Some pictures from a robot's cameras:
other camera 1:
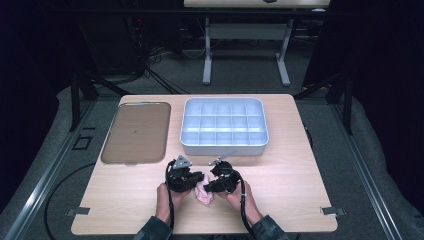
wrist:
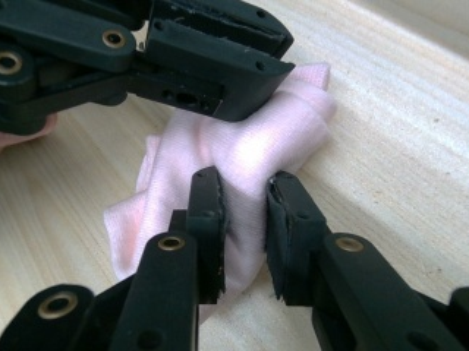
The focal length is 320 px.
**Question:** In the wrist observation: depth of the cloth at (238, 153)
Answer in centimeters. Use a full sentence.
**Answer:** The distance from the camera to the cloth at (238, 153) is 8.7 cm.

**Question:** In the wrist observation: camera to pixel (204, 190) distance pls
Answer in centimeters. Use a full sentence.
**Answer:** The depth at pixel (204, 190) is 8.1 cm.

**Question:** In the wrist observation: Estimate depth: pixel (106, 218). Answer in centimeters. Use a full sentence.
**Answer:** The picture puts pixel (106, 218) at a depth of 10.7 cm.

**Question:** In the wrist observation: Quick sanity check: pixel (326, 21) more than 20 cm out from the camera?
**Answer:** No.

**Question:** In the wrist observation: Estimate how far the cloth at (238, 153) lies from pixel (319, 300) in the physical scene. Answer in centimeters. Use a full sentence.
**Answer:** A string stretched from pixel (319, 300) to the cloth at (238, 153) would measure 4.1 cm.

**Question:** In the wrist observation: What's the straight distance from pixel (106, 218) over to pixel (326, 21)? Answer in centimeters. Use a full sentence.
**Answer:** The 3D distance between pixel (106, 218) and pixel (326, 21) comes to 11.2 cm.

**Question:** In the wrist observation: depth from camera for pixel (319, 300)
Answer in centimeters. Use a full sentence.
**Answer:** The distance between the camera and pixel (319, 300) comes out to 7.0 cm.

